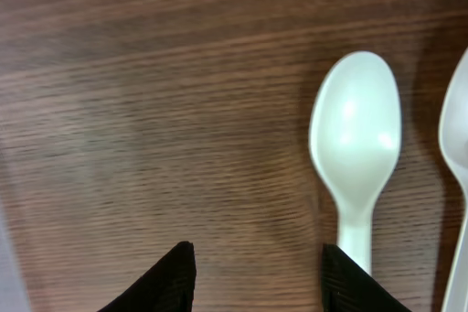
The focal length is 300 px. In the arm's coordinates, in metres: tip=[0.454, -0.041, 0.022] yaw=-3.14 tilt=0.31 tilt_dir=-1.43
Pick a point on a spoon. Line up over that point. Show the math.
Spoon: pixel (356, 122)
Going straight down, the gripper lands at: (260, 221)
Offset right in the picture ≈ 0.036 m
Offset up in the picture ≈ 0.043 m
Picture right, in the arm's axes = (cos(yaw), sin(yaw)) = (cos(-3.14), sin(-3.14)) = (-1.000, -0.002)
Picture up, in the arm's axes = (-sin(yaw), cos(yaw)) = (0.002, -1.000)
Move = offset right · picture right + offset up · picture up = 0.036 · (-1.000, -0.002) + 0.043 · (0.002, -1.000) = (-0.036, -0.043) m
Goal = tip + move = (0.454, -0.041) + (-0.036, -0.043) = (0.418, -0.084) m
Distance to move = √((-0.036)² + (-0.043)²) = 0.056 m
Lined up already (within 0.02 m)? 0.056 ≥ 0.02, so no
